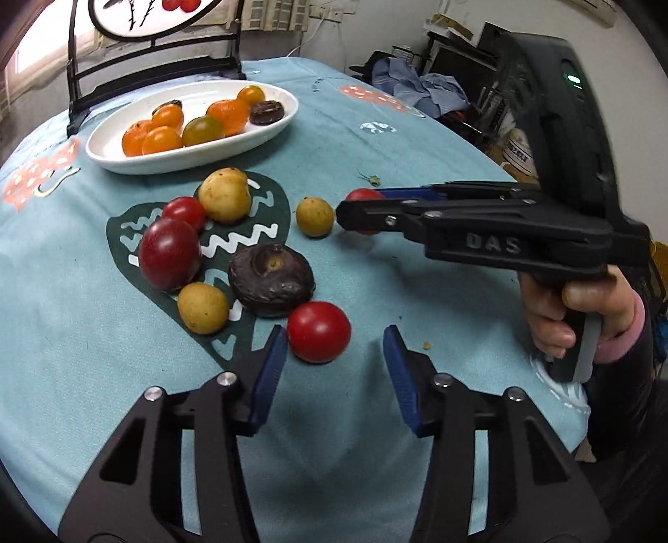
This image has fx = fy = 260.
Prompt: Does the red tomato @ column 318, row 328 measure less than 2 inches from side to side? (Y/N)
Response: Y

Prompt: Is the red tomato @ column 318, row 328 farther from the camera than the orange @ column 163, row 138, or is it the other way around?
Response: orange

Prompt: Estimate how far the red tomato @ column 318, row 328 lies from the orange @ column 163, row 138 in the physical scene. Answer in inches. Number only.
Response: 7.8

